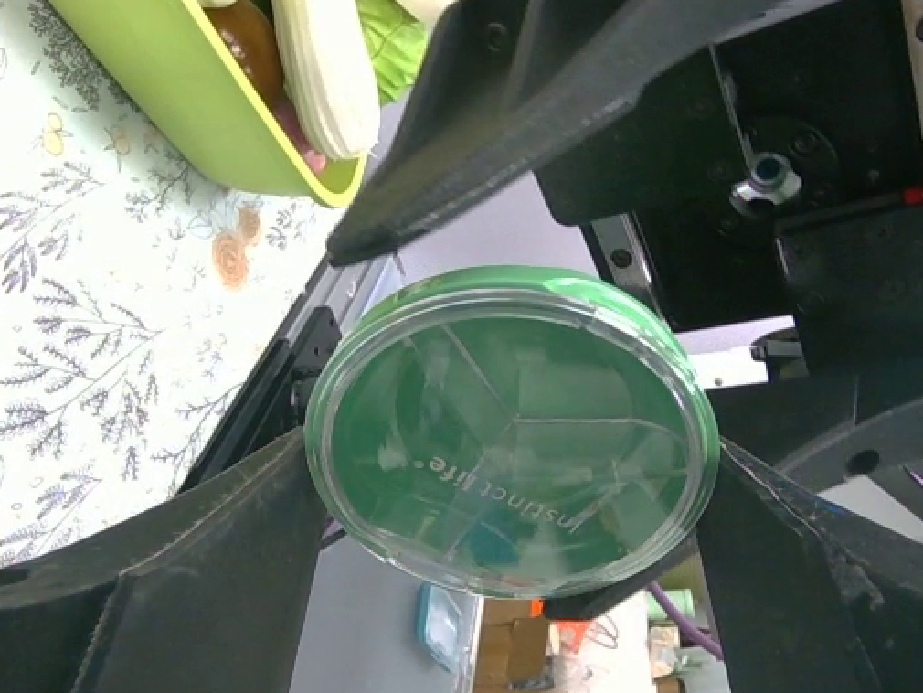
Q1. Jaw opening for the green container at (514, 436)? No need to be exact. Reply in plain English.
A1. I'd say 3 inches.

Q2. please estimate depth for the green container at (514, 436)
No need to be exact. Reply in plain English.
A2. Somewhere near 5 inches.

